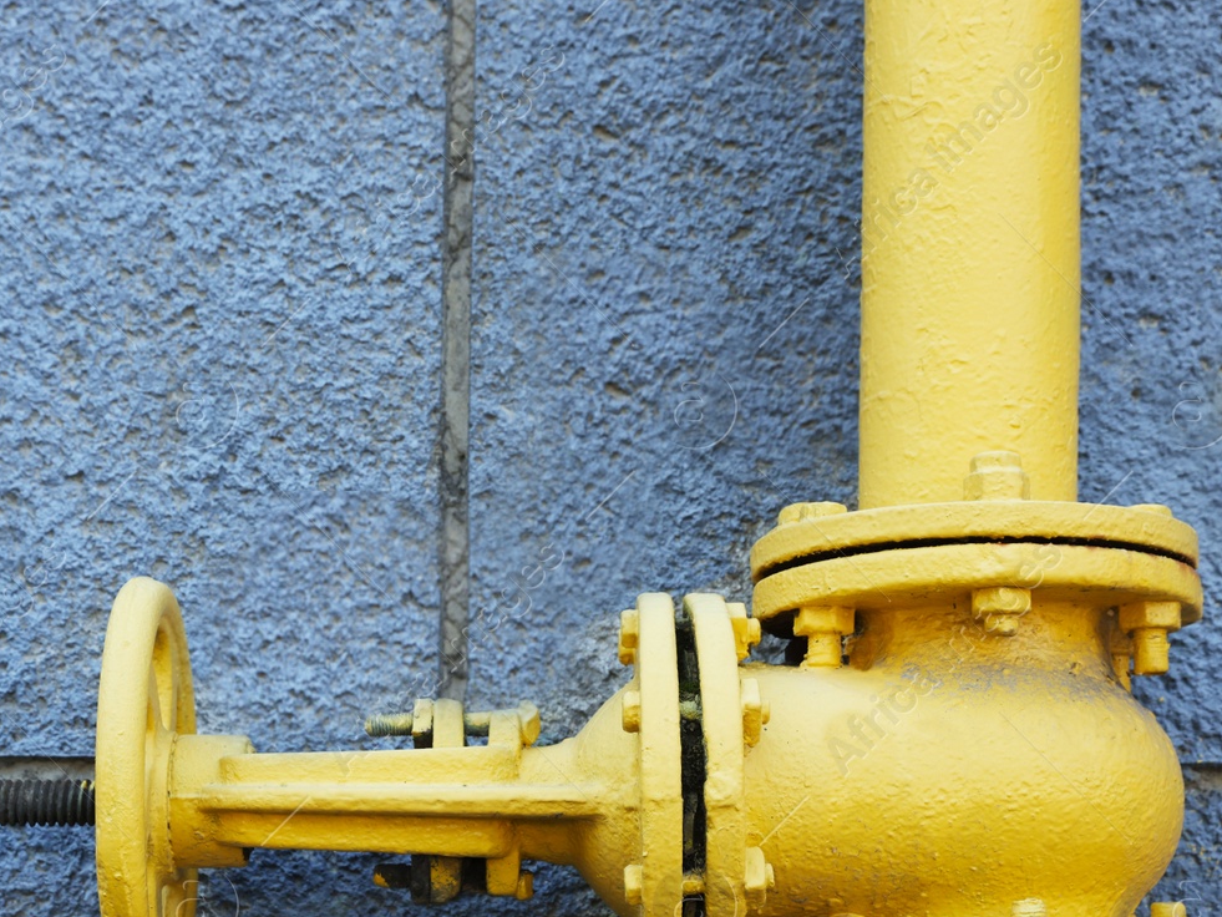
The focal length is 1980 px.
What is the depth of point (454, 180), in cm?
96.9
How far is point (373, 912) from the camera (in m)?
0.935
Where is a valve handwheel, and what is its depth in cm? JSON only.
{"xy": [142, 806], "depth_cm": 78.6}
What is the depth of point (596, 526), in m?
0.954
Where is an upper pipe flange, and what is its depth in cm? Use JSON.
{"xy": [979, 563], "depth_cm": 78.4}
